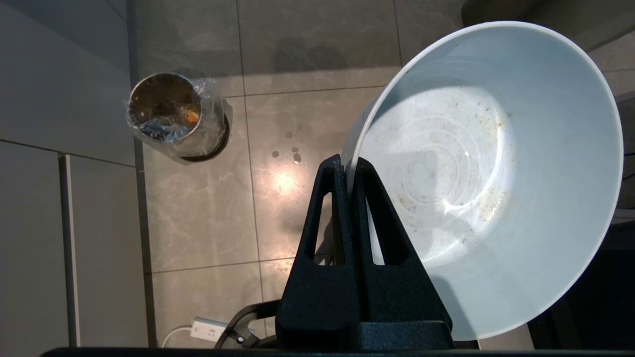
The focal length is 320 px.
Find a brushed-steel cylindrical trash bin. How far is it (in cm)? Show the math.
Pixel: (177, 120)
Opposite edges: (172, 157), (185, 77)
Size in pixels = sqrt((185 - 172)**2 + (157 - 77)**2) = 81 px
Physical size ~ 22.8 cm
Distance = focal length * physical size / size in pixels = 320 * 22.8 / 81 = 90.1 cm
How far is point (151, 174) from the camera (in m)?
1.115
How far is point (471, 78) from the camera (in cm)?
13.1
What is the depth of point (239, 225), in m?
1.137
